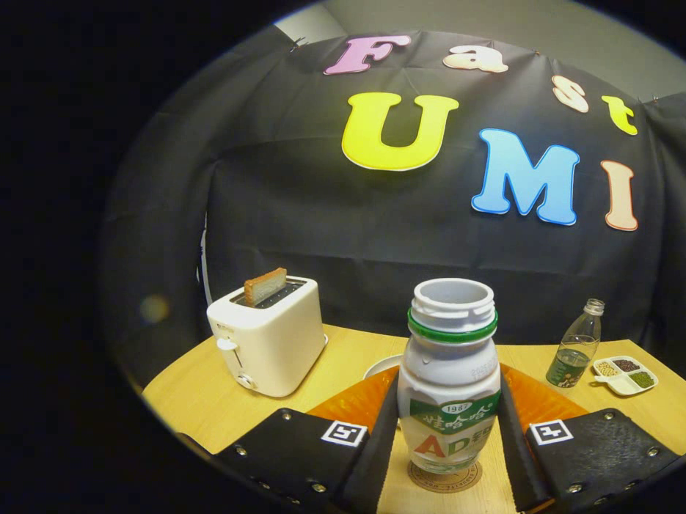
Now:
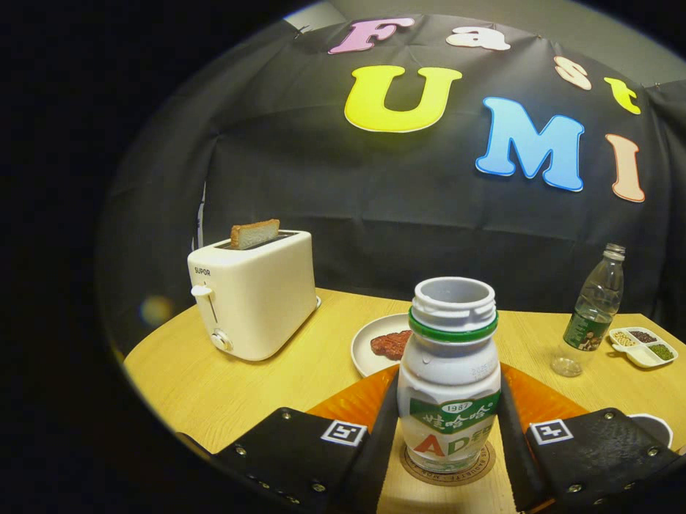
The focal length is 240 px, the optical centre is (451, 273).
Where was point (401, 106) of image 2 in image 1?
[398, 141]
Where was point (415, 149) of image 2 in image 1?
[412, 187]
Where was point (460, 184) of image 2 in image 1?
[456, 223]
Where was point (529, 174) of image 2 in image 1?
[523, 211]
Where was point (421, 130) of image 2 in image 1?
[418, 168]
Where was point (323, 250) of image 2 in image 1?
[326, 289]
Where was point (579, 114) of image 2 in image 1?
[575, 142]
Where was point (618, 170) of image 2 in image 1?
[612, 199]
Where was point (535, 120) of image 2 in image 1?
[530, 152]
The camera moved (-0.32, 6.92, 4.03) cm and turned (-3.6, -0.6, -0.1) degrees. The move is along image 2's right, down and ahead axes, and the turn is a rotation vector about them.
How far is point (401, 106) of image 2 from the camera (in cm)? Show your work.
Same point in image 1: (398, 141)
Lens distortion: too large to triangulate
Estimated depth ≈ 47.2 cm
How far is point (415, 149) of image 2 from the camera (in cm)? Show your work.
Same point in image 1: (412, 187)
Lens distortion: too large to triangulate
Estimated depth ≈ 51.8 cm
